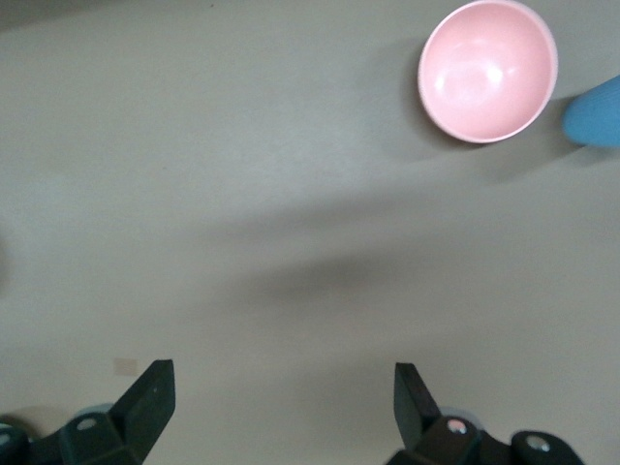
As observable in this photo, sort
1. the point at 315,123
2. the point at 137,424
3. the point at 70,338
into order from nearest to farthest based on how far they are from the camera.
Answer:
1. the point at 137,424
2. the point at 315,123
3. the point at 70,338

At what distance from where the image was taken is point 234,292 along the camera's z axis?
46.5cm

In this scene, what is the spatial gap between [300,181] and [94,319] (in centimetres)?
31.6

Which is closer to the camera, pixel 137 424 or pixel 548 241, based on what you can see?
pixel 137 424

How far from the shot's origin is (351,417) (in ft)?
1.604

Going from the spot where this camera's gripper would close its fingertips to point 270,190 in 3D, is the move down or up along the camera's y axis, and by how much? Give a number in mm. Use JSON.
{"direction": "up", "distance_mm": 112}

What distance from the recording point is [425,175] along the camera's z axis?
44.0cm

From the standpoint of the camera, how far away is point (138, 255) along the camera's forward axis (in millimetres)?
460

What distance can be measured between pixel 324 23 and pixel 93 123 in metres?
0.291

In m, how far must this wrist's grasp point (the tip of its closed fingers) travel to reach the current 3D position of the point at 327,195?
0.302

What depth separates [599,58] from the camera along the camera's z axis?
41.8 cm

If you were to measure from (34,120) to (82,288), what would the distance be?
208mm

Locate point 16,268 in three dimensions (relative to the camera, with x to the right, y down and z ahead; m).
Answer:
(-0.370, 0.044, 0.465)

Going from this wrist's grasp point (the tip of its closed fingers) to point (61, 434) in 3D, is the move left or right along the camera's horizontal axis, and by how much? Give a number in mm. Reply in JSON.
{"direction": "left", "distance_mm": 58}

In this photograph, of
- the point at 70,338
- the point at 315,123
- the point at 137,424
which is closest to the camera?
the point at 137,424

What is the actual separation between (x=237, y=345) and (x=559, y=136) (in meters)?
0.461

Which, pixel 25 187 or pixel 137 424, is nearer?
pixel 137 424

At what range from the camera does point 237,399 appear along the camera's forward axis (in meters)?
0.487

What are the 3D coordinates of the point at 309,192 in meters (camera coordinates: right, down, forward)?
(-0.004, -0.049, 0.445)

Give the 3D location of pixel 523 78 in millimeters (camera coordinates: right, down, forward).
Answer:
(222, -164, 391)

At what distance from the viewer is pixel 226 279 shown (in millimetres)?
463

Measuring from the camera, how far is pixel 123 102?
43.3 cm

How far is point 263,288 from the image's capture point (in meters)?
0.464

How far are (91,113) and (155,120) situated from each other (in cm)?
7.6

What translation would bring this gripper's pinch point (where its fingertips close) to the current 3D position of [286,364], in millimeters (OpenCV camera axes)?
(-23, 107, 315)

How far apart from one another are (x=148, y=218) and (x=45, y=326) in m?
0.201
